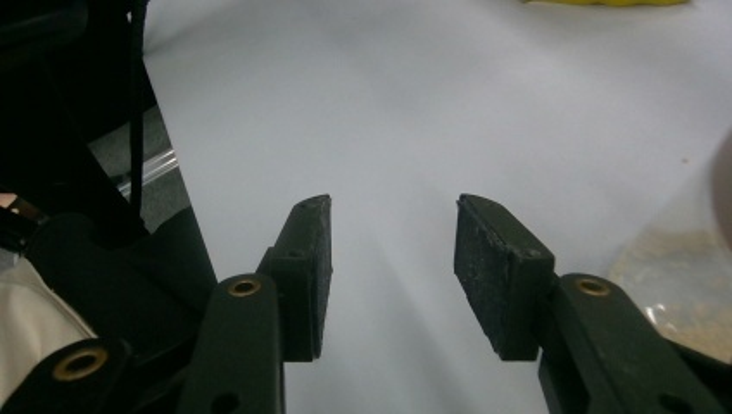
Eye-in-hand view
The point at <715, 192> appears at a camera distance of 162 mm.
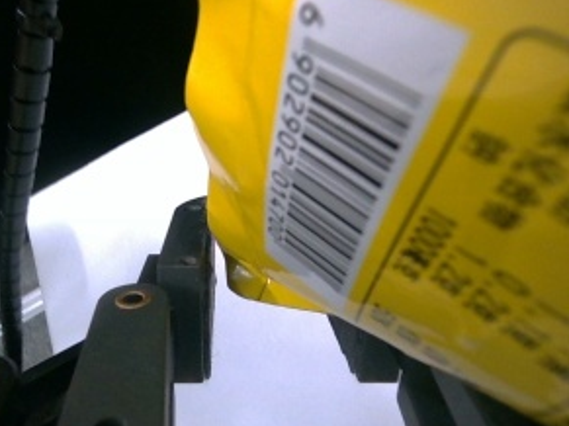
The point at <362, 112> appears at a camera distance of 48 mm.
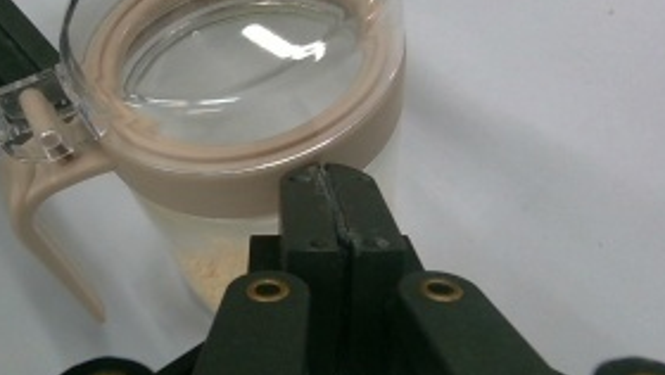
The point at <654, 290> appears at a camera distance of 179 mm.
